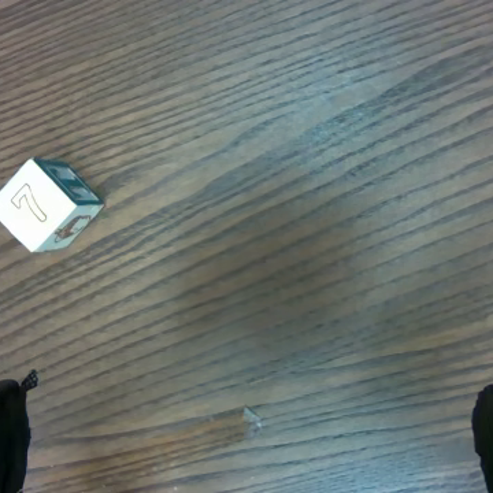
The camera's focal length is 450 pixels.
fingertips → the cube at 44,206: 141 millimetres.
